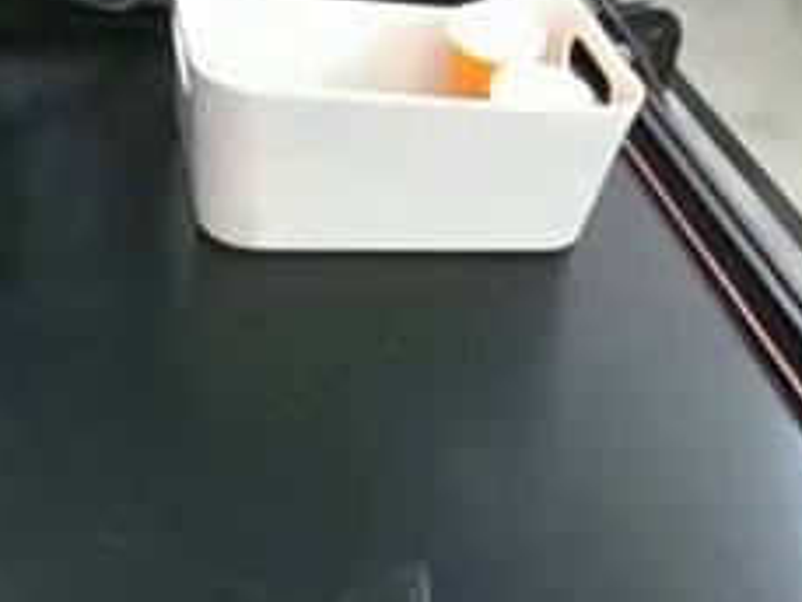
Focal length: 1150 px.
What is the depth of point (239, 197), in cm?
46.7
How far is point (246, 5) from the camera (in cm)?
52.9
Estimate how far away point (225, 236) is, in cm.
48.4
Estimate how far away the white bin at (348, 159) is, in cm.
47.0
